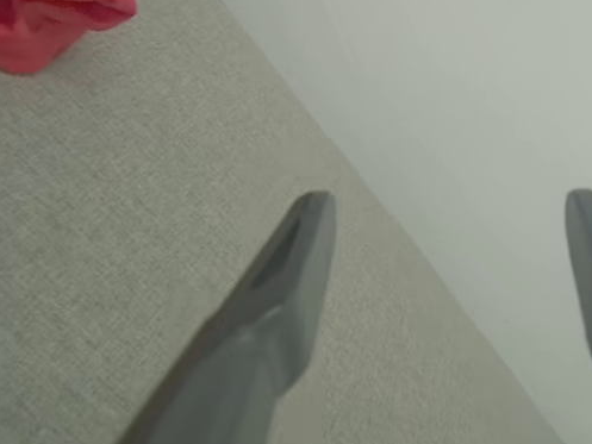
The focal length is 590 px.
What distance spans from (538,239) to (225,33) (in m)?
0.416

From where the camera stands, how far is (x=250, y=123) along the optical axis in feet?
1.242

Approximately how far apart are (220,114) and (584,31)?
0.377 metres

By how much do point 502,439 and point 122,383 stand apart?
0.298 metres

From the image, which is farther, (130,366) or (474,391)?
(474,391)

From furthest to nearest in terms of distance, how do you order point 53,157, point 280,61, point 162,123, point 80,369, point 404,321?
1. point 280,61
2. point 404,321
3. point 162,123
4. point 53,157
5. point 80,369

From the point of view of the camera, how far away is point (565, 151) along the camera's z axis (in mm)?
577

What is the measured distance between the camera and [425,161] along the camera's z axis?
630mm

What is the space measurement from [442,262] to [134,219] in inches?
18.72

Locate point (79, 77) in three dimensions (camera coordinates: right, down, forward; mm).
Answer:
(-94, -65, 289)

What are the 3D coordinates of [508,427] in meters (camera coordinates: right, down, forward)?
(0.160, 0.161, 0.437)

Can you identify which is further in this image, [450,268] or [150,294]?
[450,268]

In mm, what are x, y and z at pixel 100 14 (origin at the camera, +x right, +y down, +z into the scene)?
(-76, -83, 254)

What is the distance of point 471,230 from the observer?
0.653m

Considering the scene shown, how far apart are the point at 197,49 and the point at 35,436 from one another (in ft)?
0.783

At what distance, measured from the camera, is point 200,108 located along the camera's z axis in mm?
346

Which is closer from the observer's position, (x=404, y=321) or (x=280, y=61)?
(x=404, y=321)

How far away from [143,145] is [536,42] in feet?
1.344

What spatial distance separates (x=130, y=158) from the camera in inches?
11.27

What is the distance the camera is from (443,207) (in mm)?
650

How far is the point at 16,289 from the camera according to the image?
0.224 metres

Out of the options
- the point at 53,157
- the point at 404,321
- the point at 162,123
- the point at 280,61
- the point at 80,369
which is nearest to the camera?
the point at 80,369

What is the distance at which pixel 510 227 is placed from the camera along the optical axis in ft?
2.089
